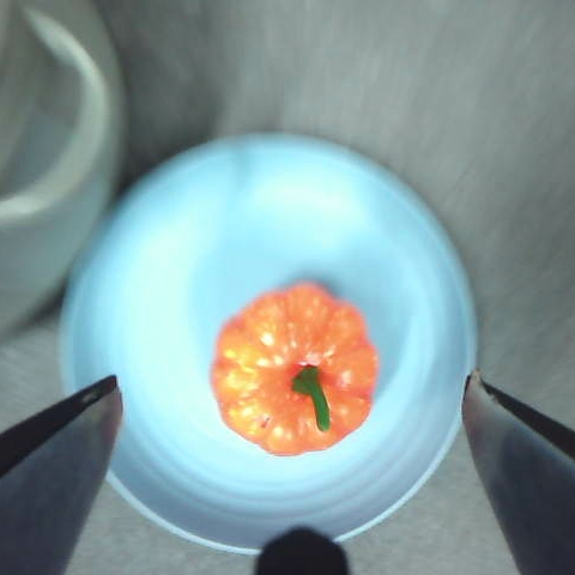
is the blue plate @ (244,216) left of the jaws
yes
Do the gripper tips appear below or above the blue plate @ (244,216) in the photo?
In the photo, the gripper tips are below the blue plate @ (244,216).
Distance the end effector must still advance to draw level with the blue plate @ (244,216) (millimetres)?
Roughly 174 mm ahead of the tips.
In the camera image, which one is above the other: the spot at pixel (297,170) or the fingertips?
The spot at pixel (297,170) appears above the fingertips in the camera image.
